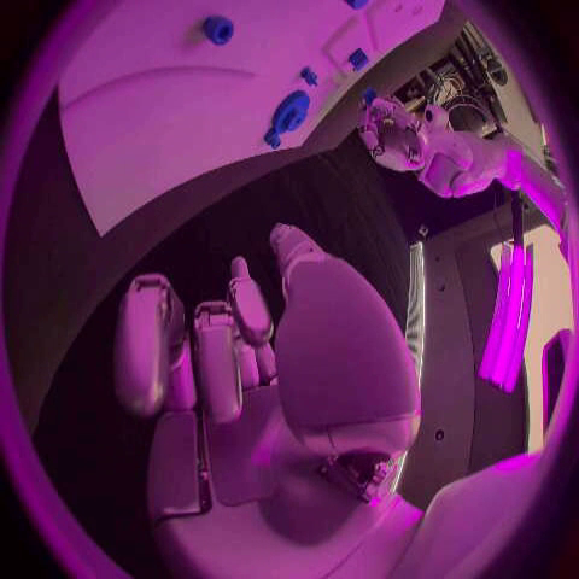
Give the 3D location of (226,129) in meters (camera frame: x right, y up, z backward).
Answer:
(-0.064, 0.136, -0.137)

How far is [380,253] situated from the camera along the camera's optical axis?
4.762 feet

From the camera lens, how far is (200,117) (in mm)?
100

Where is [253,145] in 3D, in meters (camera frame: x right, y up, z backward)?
(-0.046, 0.167, -0.201)

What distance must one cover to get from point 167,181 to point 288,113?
16.7cm

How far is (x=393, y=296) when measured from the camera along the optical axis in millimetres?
1561

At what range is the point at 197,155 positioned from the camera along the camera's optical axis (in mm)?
137

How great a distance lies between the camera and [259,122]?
0.538ft

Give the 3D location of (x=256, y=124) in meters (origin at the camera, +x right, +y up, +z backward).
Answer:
(-0.037, 0.164, -0.163)

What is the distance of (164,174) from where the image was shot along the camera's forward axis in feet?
0.392

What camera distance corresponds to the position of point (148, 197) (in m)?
0.125

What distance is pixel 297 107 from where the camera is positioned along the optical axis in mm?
168

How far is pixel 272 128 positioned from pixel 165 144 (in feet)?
0.501

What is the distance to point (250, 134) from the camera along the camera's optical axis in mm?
173
